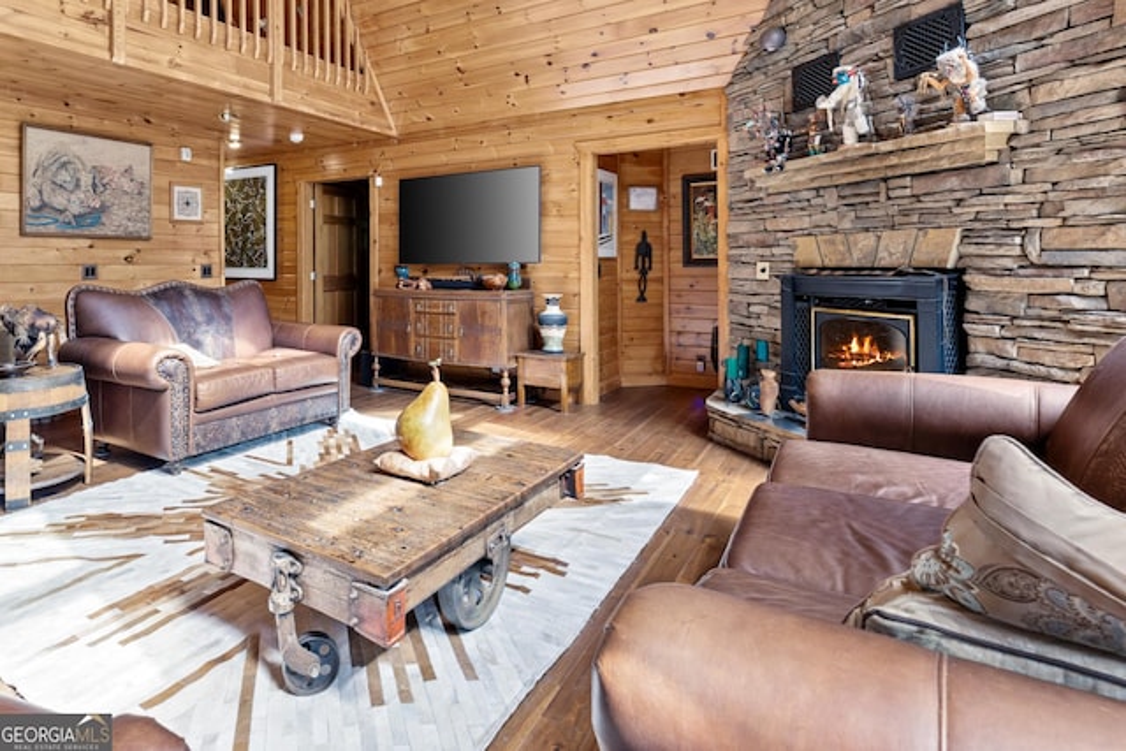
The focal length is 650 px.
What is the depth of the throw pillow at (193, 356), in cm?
389.0
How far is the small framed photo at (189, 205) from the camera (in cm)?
571.1
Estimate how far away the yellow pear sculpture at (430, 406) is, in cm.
201.6
